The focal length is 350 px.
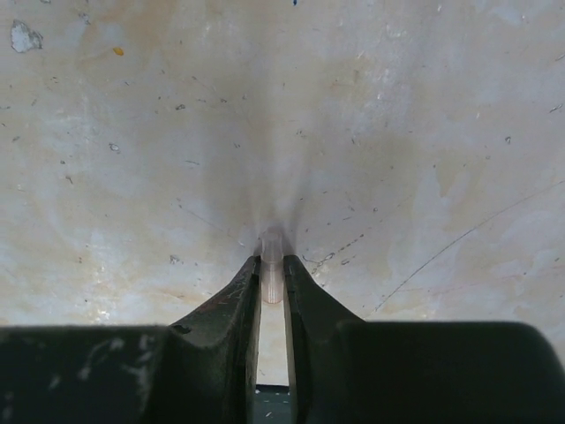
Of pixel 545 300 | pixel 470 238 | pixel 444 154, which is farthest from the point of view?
pixel 545 300

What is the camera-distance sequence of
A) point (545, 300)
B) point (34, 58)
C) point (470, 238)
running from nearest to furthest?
point (34, 58) < point (470, 238) < point (545, 300)

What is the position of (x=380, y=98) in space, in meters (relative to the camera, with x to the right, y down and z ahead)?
(0.033, -0.039, 0.116)

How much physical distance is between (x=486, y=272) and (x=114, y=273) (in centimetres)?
16.9

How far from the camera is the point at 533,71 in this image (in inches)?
4.49

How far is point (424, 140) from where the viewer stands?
0.125m

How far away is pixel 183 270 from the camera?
151 millimetres

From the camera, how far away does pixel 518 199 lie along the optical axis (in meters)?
0.140

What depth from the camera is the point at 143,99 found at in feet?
0.371

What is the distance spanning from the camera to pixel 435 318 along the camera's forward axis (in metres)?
0.174

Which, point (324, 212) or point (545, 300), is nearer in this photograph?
point (324, 212)

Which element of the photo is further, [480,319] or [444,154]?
[480,319]

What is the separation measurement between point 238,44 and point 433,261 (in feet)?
0.394

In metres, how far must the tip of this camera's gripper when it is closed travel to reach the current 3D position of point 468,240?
0.085

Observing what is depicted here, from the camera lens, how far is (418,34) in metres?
0.107

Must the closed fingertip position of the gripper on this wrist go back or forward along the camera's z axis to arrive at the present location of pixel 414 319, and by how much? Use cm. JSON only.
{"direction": "forward", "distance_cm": 2.5}

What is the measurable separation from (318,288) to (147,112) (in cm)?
8.0

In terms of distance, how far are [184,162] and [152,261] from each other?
0.049 meters

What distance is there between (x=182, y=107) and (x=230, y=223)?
0.048 meters

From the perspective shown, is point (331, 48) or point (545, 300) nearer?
point (331, 48)

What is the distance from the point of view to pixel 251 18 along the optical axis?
10.2 cm

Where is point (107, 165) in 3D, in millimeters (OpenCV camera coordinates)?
(-63, -18, 124)

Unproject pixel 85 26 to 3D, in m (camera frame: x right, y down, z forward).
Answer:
(-0.059, -0.056, 0.102)

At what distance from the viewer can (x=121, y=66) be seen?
108mm

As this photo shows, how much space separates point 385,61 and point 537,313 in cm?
15.4

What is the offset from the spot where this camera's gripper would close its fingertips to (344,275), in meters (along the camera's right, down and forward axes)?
(0.032, 0.007, 0.007)

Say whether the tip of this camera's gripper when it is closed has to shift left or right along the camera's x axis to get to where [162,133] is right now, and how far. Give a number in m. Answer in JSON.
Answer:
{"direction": "left", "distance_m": 0.038}
